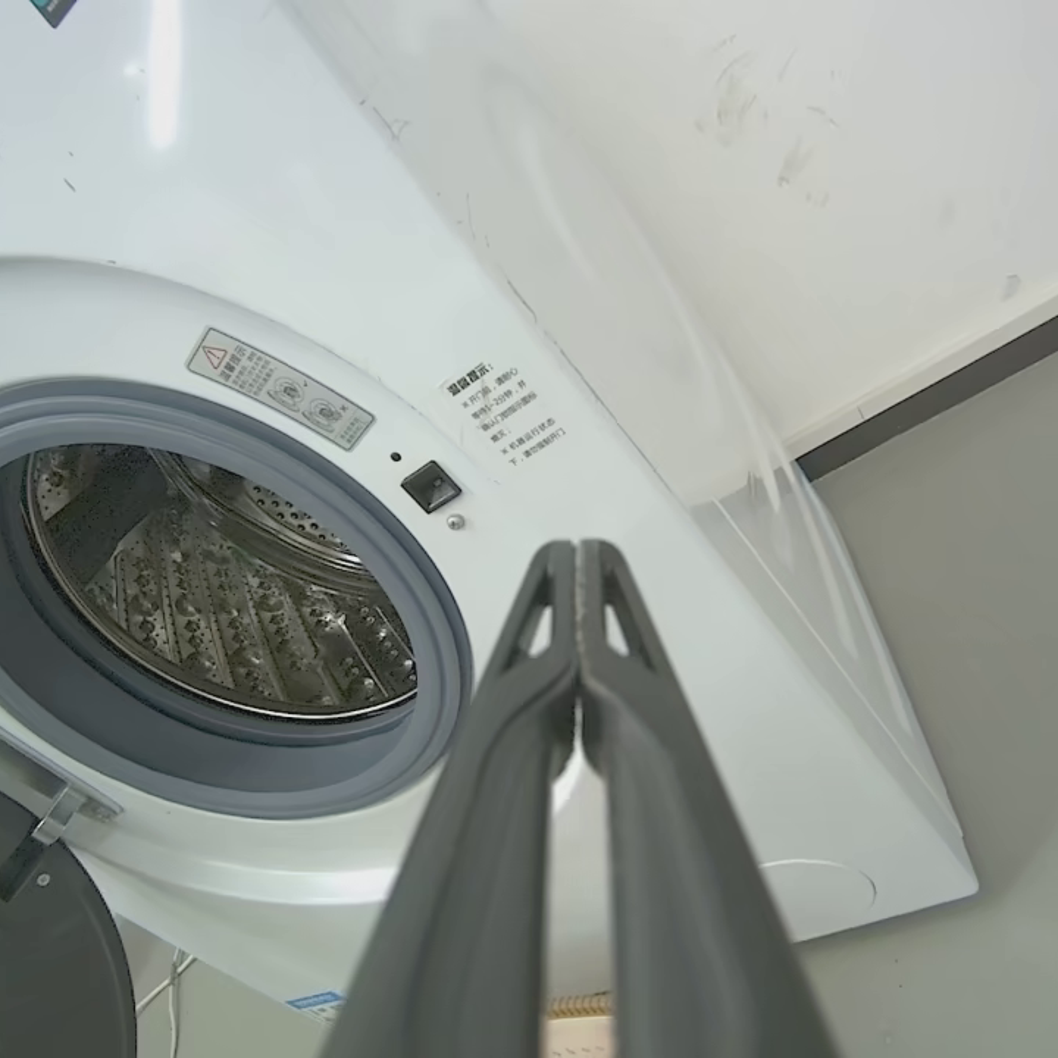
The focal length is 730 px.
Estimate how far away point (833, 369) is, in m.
0.906
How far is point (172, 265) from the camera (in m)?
0.285
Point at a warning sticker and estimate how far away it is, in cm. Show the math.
Pixel: (227, 362)
Endpoints: (198, 347), (364, 431)
Apparent size = sqrt((364 - 198)**2 + (431 - 347)**2) = 186 px
Actual size ~ 8.2 cm
Distance = focal length * actual size / apparent size = 730 * 8.2 / 186 = 32.2 cm
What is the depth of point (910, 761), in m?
0.505
